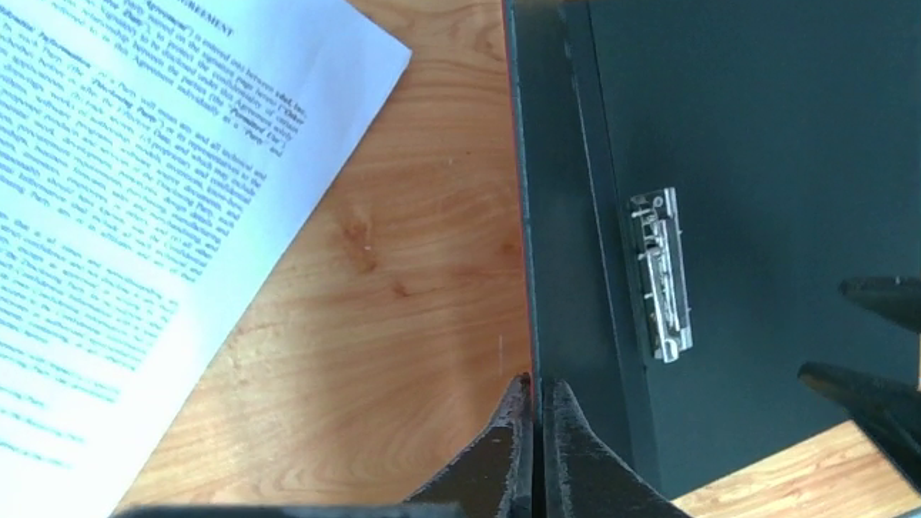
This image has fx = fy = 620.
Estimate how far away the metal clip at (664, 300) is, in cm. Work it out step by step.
Real size ≈ 10.0 cm
Endpoints: (651, 192), (672, 361)
Apparent size = √((672 − 651)² + (361 − 192)²) = 170 px
Depth = focal length × real size / apparent size = 620 × 10.0 / 170 = 36.5 cm
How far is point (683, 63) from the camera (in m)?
0.33
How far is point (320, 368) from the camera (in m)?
0.30
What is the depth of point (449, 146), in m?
0.30
